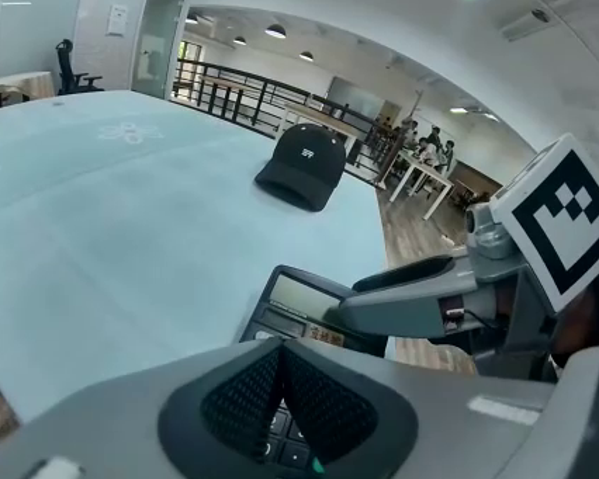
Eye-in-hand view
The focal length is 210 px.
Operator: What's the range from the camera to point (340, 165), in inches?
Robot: 16.9 in, roughly.
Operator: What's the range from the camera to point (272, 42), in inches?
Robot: 162.8 in, roughly.
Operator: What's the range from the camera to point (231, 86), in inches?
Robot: 96.8 in, roughly.
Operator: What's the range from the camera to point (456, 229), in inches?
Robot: 148.0 in, roughly.
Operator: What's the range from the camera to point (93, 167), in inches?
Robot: 9.0 in, roughly.
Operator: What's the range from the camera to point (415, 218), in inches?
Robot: 123.6 in, roughly.
